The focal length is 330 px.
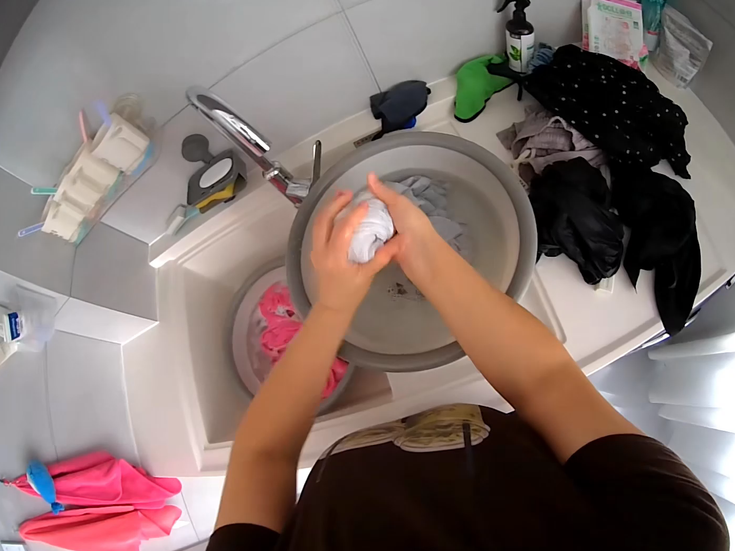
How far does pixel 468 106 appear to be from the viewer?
22.73 inches

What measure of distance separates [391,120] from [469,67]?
0.21m

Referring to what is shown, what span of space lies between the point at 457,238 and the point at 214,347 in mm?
612

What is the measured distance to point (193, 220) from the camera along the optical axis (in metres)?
0.76

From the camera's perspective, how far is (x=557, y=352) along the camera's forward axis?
0.27 m

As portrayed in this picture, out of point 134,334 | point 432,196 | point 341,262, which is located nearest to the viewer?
point 341,262

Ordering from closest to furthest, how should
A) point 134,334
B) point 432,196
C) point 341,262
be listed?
point 341,262 < point 432,196 < point 134,334

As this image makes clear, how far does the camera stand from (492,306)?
31.4 centimetres

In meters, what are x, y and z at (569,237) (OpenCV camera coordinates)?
(0.293, -0.055, 0.405)

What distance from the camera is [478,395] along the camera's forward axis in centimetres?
44.2

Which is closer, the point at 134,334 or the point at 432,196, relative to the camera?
the point at 432,196

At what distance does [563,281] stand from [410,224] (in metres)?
0.27

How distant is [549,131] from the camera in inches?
17.95

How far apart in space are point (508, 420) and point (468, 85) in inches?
24.17

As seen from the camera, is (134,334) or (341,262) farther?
(134,334)

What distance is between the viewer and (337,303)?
15.00 inches

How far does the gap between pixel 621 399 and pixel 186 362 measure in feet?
5.96

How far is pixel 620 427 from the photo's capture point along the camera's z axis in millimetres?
178

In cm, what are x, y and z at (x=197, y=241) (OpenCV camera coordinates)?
(-44.7, -8.9, 76.4)

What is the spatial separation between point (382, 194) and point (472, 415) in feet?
0.90

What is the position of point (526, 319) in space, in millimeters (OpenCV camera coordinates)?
(162, 45, 302)

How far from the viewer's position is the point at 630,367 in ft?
3.43
